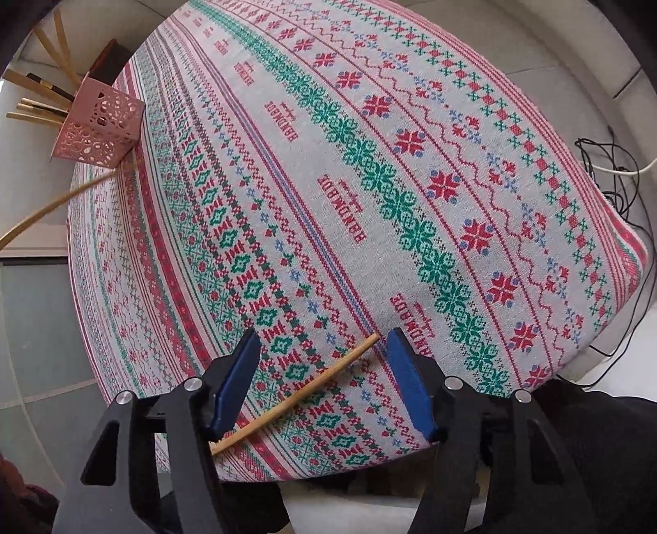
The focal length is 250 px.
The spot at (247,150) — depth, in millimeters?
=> The depth is 143 millimeters.
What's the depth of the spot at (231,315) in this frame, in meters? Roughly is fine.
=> 0.15 meters or so.
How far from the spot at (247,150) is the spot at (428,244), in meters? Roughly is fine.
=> 0.12 meters
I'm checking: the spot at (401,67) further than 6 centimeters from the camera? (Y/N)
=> Y.
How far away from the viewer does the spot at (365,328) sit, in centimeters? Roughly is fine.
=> Its depth is about 12 centimeters.
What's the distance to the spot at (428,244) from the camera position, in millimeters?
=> 111 millimeters.
